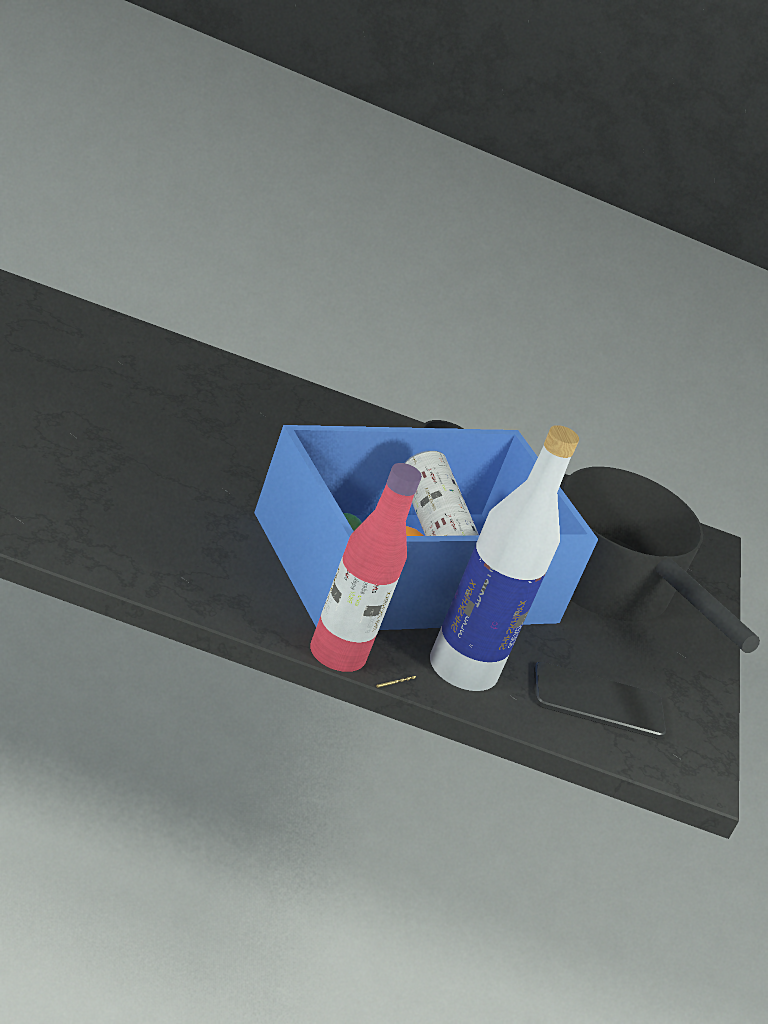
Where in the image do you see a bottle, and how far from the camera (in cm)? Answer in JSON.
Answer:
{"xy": [504, 573], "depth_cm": 183.1}

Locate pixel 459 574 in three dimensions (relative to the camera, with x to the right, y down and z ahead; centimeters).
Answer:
(7.9, 6.6, 194.4)

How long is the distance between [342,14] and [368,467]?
335.6 centimetres

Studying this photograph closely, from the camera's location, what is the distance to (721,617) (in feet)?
6.431

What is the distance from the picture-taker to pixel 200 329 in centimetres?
394.0

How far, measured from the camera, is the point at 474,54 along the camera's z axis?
5092 mm

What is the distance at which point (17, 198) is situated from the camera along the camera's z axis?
4.160 meters

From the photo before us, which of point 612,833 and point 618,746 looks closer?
point 618,746

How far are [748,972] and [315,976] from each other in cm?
71.7

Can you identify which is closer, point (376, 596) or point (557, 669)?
point (376, 596)

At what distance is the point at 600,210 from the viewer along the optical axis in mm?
5129

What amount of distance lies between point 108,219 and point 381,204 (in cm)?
81.3

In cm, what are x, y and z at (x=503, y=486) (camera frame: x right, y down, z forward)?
(13.8, -3.0, 214.5)

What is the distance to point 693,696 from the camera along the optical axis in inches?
79.79

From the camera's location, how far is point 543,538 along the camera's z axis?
5.956 ft

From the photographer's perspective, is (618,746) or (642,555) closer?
(618,746)

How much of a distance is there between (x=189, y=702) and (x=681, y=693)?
3.778ft

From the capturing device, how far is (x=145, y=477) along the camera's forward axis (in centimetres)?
204.4
